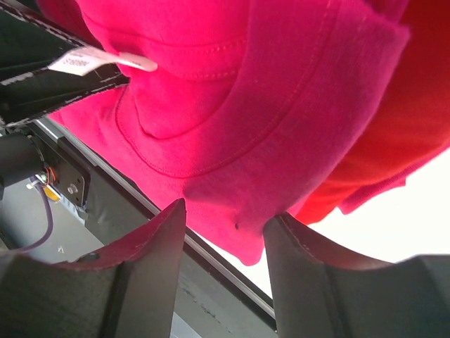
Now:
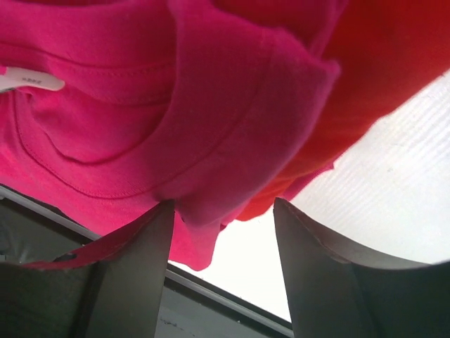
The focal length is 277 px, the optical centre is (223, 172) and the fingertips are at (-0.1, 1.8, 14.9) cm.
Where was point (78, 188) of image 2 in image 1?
[150, 164]
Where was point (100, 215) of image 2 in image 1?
[165, 193]
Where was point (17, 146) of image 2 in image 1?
[113, 123]
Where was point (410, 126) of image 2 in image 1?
out of view
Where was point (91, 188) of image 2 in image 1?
[160, 164]
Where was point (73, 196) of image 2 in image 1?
[146, 171]
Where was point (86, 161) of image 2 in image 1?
[161, 137]
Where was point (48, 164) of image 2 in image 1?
[133, 140]
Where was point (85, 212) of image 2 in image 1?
[153, 188]
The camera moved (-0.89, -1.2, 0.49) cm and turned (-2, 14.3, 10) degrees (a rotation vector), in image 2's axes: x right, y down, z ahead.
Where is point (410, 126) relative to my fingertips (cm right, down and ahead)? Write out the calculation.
In image 1: out of view, so can't triangulate
Estimated depth ≈ 17.2 cm
Right of the camera = (x − centre x) × depth / focal length = (410 − 223) × 17.2 / 277 = 11.6 cm
Down from the camera = (y − centre y) × depth / focal length = (126 − 172) × 17.2 / 277 = -2.9 cm
From the fingertips = (right, down, depth) − fingertips = (11.6, -2.9, 17.2) − (-0.1, 1.8, 14.9) = (11.7, -4.7, 2.3) cm
If I closed now, would that point be between the fingertips? no
